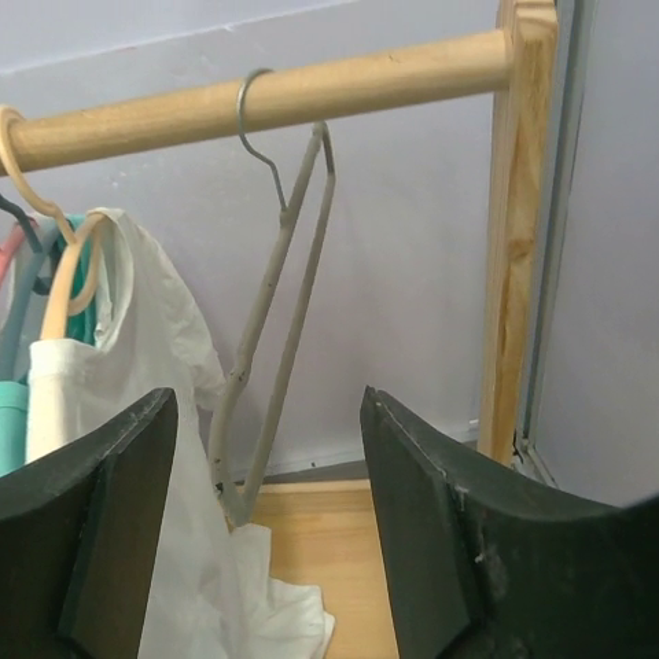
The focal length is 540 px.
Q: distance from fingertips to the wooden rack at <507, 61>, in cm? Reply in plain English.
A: The wooden rack at <507, 61> is located 21.4 cm from the end effector's fingertips.
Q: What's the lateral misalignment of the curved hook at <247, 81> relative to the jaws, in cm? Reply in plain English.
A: The lateral offset of the curved hook at <247, 81> from the gripper fingertips is 1.2 cm left.
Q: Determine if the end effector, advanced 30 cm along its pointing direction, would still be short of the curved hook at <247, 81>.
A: no
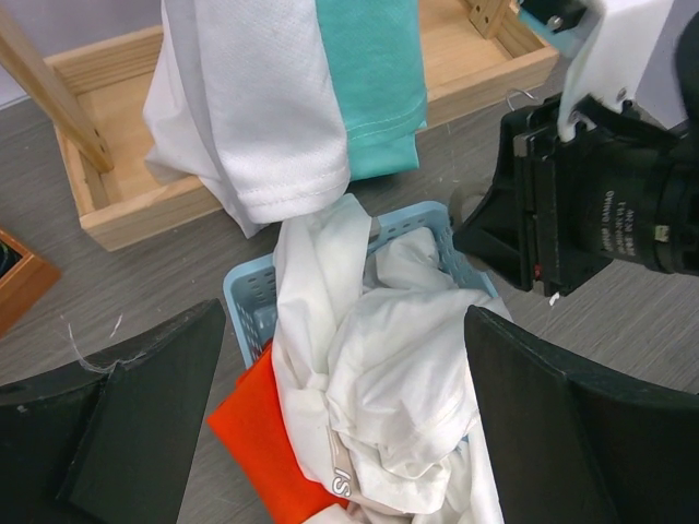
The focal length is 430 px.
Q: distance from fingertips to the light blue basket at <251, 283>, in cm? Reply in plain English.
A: The light blue basket is located 23.8 cm from the end effector's fingertips.
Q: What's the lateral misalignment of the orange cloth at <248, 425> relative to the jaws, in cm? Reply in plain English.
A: The lateral offset of the orange cloth from the gripper fingertips is 6.5 cm left.
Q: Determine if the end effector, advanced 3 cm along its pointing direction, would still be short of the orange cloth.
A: no
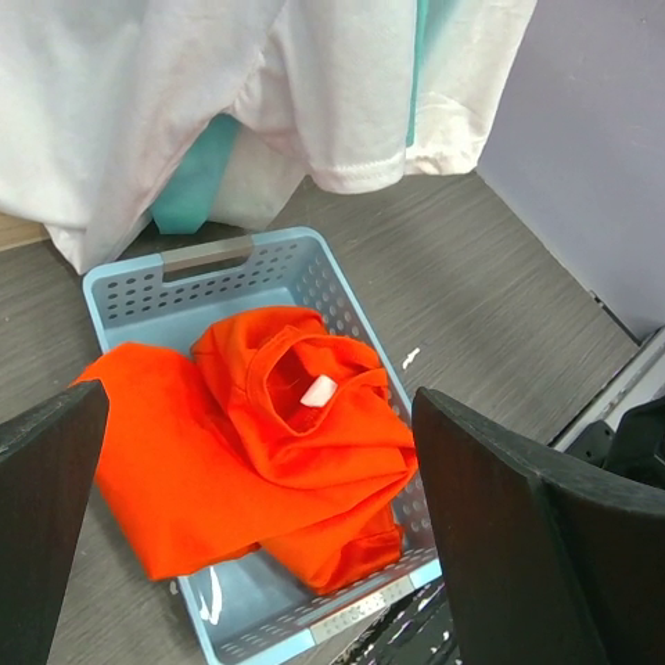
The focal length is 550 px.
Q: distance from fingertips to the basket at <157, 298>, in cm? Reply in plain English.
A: The basket at <157, 298> is located 33.0 cm from the end effector's fingertips.
